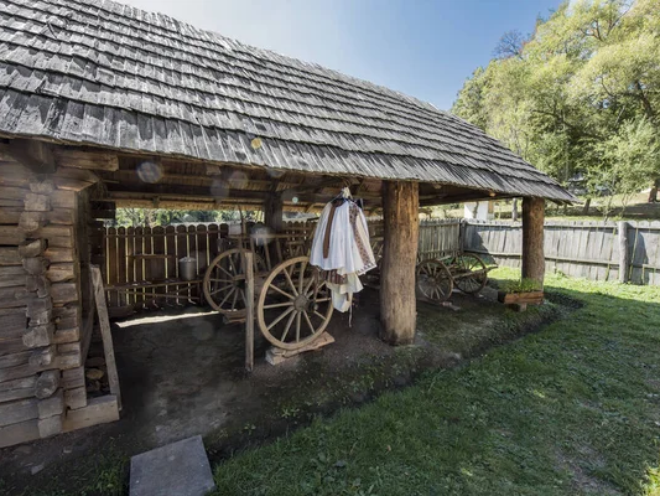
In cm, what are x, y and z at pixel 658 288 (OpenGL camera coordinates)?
(749, -92, -690)

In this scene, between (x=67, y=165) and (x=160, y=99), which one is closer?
(x=67, y=165)

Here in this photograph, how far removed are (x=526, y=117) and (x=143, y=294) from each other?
19326 mm

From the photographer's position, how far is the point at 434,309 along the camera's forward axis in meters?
5.52

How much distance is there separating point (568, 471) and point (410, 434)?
1.16 meters

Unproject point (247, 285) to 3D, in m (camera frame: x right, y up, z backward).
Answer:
(-0.94, -0.43, -3.33)

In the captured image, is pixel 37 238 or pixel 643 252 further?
pixel 643 252

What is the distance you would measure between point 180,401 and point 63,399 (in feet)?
2.88

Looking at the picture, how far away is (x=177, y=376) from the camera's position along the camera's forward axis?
3207 millimetres

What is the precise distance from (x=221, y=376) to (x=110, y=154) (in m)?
2.39

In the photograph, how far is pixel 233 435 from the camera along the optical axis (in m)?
2.47

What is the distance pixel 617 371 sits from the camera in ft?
12.0

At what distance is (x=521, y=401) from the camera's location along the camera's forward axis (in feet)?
10.1

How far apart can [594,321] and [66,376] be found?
7203mm

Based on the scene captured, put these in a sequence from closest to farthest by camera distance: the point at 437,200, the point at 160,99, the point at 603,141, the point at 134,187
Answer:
the point at 160,99, the point at 134,187, the point at 437,200, the point at 603,141

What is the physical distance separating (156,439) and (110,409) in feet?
1.69

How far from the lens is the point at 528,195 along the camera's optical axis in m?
4.74

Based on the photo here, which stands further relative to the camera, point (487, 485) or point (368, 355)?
point (368, 355)

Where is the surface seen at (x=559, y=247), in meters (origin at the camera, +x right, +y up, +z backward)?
(6.64, 0.02, -8.72)

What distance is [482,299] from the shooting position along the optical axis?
20.1ft

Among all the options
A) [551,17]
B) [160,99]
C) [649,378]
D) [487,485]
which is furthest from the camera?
[551,17]

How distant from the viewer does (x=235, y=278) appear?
14.3 ft

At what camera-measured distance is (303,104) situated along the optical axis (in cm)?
388
